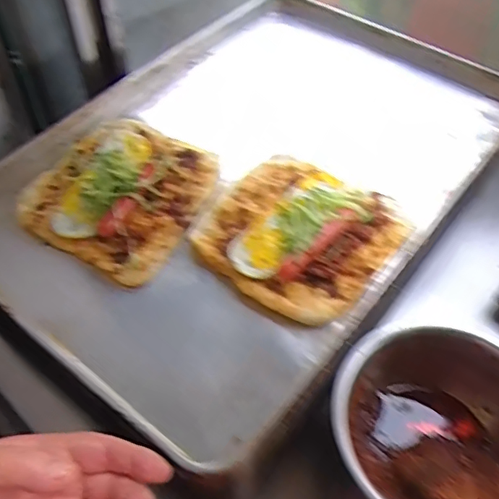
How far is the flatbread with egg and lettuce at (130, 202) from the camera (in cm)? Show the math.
Edges: (156, 129), (77, 257)
Physical size ~ 16.1 cm
Apparent size = sqrt((156 - 77)**2 + (257 - 129)**2) = 150 px
Focal length ~ 530 px
Depth = focal length * physical size / apparent size = 530 * 16.1 / 150 = 56.9 cm
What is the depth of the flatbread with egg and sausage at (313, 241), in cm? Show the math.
Edges: (230, 188), (362, 294)
Physical size ~ 17.1 cm
Apparent size = sqrt((362 - 230)**2 + (294 - 188)**2) = 169 px
Depth = focal length * physical size / apparent size = 530 * 17.1 / 169 = 53.6 cm
